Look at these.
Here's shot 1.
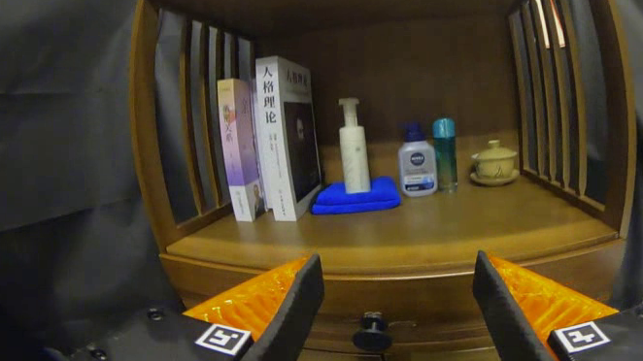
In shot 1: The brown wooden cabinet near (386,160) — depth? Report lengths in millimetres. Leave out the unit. 606
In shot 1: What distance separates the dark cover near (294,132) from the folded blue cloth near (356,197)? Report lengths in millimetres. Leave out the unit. 147
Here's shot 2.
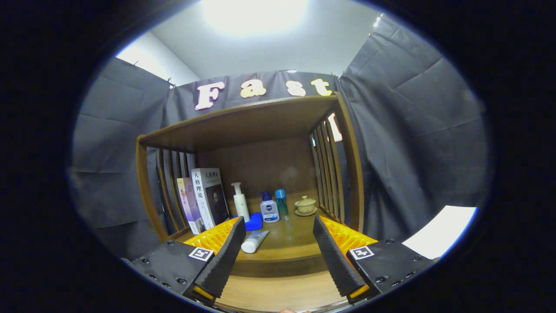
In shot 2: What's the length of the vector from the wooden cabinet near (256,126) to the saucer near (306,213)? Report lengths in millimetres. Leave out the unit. 370
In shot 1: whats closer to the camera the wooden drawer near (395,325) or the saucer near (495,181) wooden drawer
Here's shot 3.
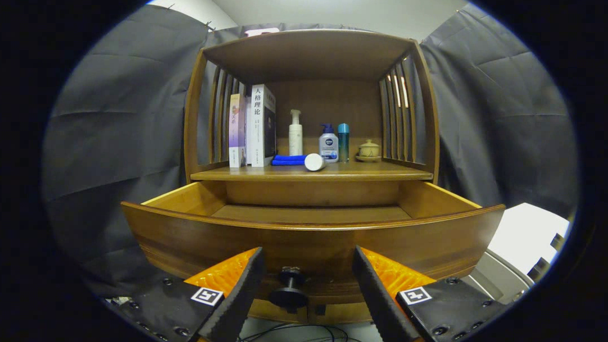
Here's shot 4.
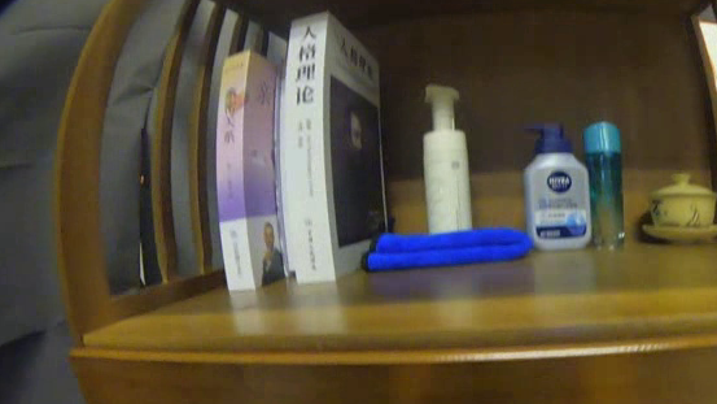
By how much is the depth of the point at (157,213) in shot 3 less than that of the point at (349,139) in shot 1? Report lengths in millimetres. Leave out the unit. 360
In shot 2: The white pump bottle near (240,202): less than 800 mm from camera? Yes
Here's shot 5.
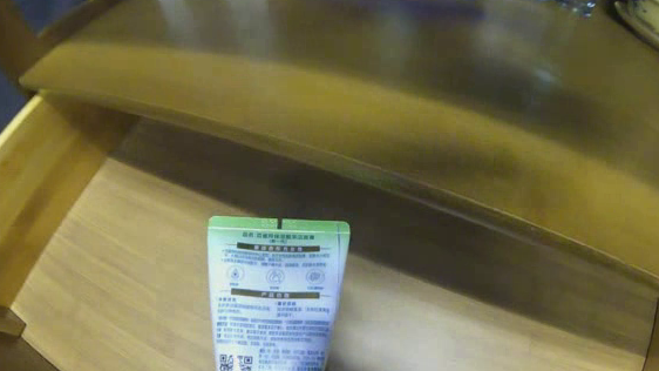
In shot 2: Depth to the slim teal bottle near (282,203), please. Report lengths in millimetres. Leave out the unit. 463
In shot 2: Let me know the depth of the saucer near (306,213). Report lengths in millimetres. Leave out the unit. 466
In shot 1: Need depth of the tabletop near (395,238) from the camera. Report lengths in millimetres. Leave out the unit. 366
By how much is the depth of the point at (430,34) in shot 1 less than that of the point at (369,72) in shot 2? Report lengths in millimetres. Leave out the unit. 369
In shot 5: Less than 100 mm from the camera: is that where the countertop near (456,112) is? No
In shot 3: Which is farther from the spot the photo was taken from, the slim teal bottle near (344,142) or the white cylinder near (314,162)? slim teal bottle
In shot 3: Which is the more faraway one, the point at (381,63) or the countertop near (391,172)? point at (381,63)
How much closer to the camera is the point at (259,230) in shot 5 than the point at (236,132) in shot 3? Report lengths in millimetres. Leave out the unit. 347
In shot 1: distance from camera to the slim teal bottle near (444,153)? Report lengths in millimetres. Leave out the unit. 489
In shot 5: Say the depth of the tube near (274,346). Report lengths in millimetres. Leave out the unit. 101
